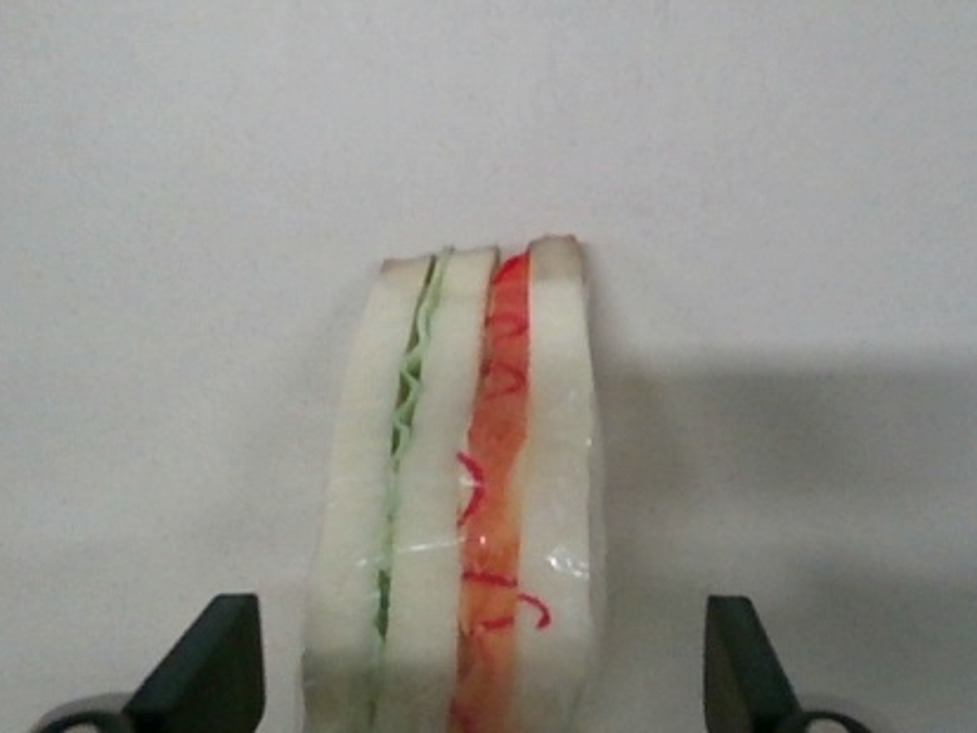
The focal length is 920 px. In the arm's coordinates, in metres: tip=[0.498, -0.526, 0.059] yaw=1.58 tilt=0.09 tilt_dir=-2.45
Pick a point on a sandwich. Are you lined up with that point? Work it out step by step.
Sandwich: pixel (469, 552)
Where the gripper would land: (489, 622)
Gap right in the picture ~ -0.001 m
Gap up in the picture ~ 0.018 m
Picture right, in the arm's axes = (cos(yaw), sin(yaw)) = (cos(1.58), sin(1.58)) = (-0.009, 1.000)
Picture up, in the arm's axes = (-sin(yaw), cos(yaw)) = (-1.000, -0.009)
Move = gap right * picture right + gap up * picture up = -0.001 * (-0.009, 1.000) + 0.018 * (-1.000, -0.009) = (-0.018, -0.001) m
New position = tip + move = (0.498, -0.526) + (-0.018, -0.001) = (0.480, -0.527) m
Length of the move = sqrt((-0.018)**2 + (-0.001)**2) = 0.018 m
Lined up (within 0.02 m)? 0.018 < 0.02, so yes
